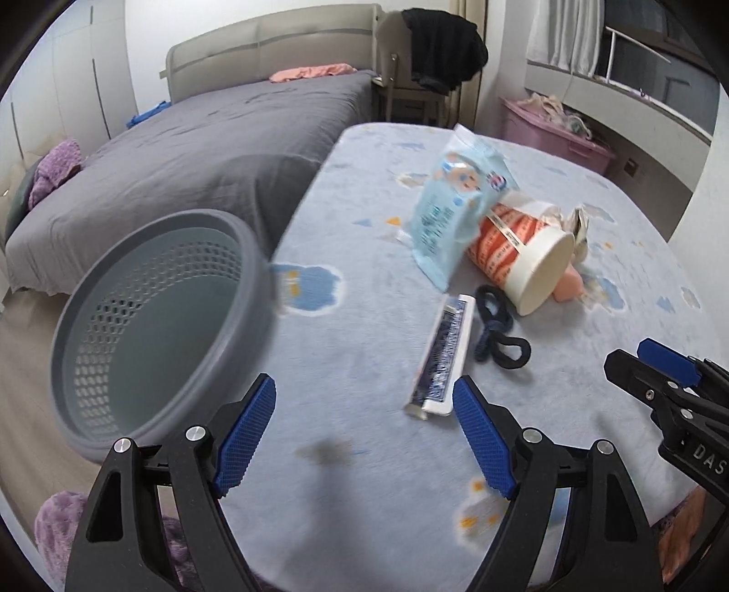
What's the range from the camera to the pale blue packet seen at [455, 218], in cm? ~18.1 cm
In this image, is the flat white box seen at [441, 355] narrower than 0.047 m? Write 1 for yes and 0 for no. 1
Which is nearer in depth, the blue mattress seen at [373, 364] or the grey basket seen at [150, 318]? the blue mattress
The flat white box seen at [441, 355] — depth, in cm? ~15.7 cm
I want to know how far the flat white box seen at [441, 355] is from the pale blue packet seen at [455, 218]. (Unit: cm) ~9.4 cm
